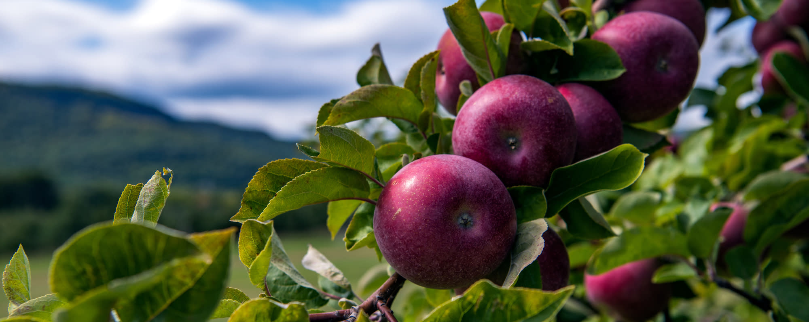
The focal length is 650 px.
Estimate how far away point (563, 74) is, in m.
0.47
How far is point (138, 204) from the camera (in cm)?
34.1
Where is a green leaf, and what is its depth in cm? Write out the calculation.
Location: (112, 256)
Opposite edges: (47, 274), (188, 240)
Apparent size = √((188 − 47)² + (274 − 240)²) = 145 px
True size ≈ 5.5 cm
Depth = focal length × true size / apparent size = 650 × 5.5 / 145 = 24.7 cm
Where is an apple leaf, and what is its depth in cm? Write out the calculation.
Location: (317, 190)
Opposite edges: (259, 215), (365, 177)
Apparent size = √((365 − 259)² + (215 − 177)²) = 113 px
True size ≈ 6.2 cm
Depth = focal length × true size / apparent size = 650 × 6.2 / 113 = 35.7 cm
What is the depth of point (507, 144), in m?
0.39
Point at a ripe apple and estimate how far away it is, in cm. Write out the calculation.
Location: (445, 221)
Opposite edges: (373, 222), (516, 219)
Apparent size = √((516 − 373)² + (222 − 219)²) = 143 px
True size ≈ 7.6 cm
Depth = focal length × true size / apparent size = 650 × 7.6 / 143 = 34.5 cm
